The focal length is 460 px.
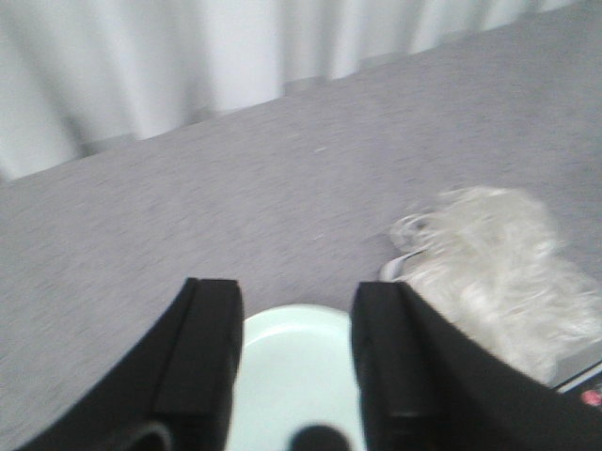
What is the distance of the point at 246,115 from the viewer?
1.823 ft

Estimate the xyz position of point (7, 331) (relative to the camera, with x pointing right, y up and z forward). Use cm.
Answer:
(-24.5, -10.5, 38.7)

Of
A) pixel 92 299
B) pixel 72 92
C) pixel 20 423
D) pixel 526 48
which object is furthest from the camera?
pixel 526 48

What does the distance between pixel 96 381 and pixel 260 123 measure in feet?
1.043

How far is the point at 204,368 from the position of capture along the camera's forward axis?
80 millimetres

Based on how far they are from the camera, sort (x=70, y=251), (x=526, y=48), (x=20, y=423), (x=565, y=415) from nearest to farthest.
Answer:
(x=565, y=415)
(x=20, y=423)
(x=70, y=251)
(x=526, y=48)

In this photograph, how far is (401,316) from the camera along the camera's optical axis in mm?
97

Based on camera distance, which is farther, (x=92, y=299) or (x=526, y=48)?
(x=526, y=48)

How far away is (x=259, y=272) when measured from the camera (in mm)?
431

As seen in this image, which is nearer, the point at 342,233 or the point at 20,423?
the point at 20,423

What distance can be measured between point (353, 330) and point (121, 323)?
13.42 inches

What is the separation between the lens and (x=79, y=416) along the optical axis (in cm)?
6.7

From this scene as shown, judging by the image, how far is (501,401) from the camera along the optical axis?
6.7 cm

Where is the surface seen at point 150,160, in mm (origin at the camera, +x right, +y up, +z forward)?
(-165, 49, 504)

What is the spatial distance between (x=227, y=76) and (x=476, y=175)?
0.305 meters

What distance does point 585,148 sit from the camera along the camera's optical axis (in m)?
0.553

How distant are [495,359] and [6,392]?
401 millimetres

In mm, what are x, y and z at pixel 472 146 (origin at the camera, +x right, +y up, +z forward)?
(201, 69, 546)

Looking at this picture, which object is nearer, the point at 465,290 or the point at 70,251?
the point at 465,290

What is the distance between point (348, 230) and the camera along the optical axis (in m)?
0.465

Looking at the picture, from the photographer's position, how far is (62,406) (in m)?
0.355

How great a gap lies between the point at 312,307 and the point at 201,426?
32.6 cm

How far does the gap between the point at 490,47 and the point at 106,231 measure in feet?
1.856
